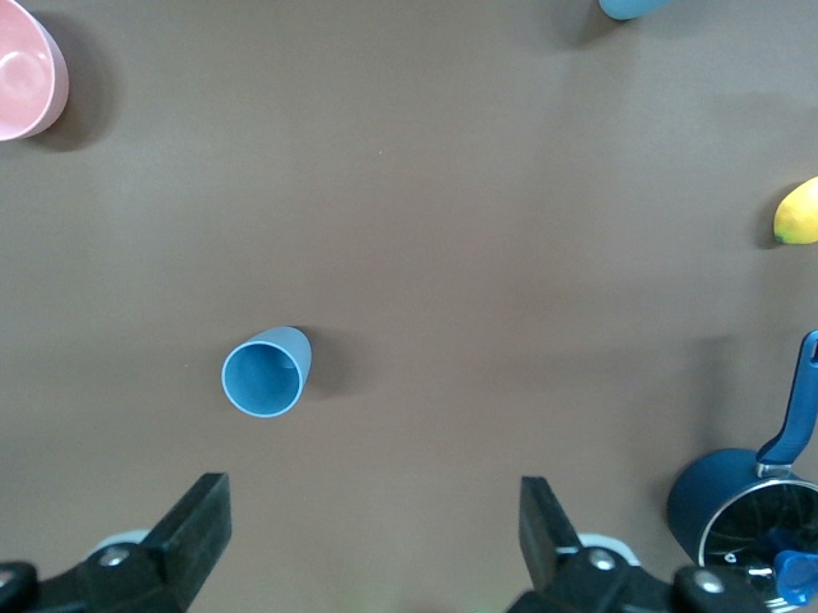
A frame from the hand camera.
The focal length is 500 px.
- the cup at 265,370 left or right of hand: left
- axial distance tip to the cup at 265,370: 38 centimetres
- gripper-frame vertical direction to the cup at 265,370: down
